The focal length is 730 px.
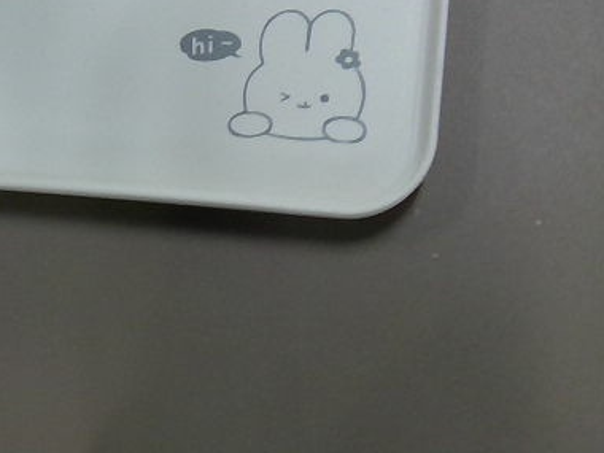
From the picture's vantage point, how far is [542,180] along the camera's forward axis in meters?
0.305

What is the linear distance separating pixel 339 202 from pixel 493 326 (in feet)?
0.257

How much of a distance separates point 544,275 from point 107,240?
0.181 meters

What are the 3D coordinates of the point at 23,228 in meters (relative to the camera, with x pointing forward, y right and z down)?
(0.321, -0.124, 0.001)

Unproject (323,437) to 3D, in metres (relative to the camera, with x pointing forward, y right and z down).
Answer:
(0.284, 0.008, 0.082)

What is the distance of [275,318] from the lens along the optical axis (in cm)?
29.9

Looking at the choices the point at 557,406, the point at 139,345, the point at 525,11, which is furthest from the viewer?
the point at 525,11

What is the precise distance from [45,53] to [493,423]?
0.843 feet

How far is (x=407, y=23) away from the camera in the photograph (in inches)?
12.95

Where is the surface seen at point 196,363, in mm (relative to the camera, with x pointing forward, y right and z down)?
(297, -43, 56)

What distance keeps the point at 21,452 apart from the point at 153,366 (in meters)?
0.065

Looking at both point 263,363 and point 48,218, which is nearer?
point 263,363

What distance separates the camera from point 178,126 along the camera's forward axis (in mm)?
326

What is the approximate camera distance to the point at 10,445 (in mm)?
294

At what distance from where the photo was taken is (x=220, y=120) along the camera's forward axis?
1.065 ft

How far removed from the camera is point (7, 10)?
0.353 meters

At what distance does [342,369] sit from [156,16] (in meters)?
0.184

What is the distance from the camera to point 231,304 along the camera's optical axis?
302 mm

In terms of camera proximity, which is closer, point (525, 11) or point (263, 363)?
point (263, 363)

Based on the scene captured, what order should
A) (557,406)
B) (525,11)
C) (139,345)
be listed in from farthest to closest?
(525,11) > (139,345) > (557,406)

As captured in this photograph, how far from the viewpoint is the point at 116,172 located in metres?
0.322

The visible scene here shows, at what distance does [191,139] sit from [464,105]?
4.65 inches

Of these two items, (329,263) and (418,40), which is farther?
(418,40)
